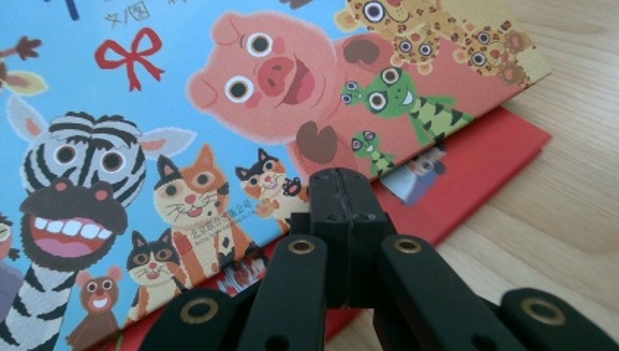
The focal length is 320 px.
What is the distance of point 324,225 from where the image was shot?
7.4cm

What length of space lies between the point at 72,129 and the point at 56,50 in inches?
1.22

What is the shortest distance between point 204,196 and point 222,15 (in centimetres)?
7.3

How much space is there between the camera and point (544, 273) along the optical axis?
0.338ft

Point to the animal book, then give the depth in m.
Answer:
(219,110), 0.105 m

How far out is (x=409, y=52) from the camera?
13.4cm

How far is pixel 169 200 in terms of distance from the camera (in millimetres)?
115

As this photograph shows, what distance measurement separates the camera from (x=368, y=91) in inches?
5.10

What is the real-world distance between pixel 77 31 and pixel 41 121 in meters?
0.04

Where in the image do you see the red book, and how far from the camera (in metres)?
[483,169], 0.120 metres

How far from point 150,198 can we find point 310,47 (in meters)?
0.08

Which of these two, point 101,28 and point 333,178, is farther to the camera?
point 101,28

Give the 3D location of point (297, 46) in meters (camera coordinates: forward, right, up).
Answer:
(0.115, -0.004, 0.047)

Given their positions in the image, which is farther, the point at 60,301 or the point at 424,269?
the point at 60,301

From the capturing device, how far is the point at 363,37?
134 millimetres

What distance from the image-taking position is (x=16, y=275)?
4.13 inches

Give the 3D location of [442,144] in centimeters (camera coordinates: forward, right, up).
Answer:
(13.0, 5.4, 1.3)

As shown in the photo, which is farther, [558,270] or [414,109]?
[414,109]

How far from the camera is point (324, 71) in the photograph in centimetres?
11.9
